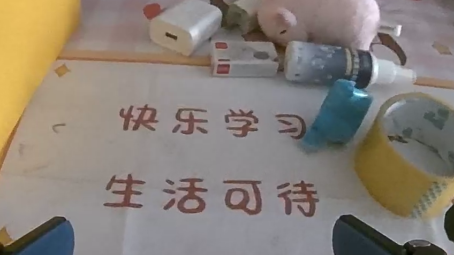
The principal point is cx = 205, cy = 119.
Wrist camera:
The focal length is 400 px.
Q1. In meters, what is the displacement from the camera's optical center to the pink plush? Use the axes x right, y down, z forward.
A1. 0.095, -0.099, 0.320

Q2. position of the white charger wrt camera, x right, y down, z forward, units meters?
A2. -0.013, -0.084, 0.332

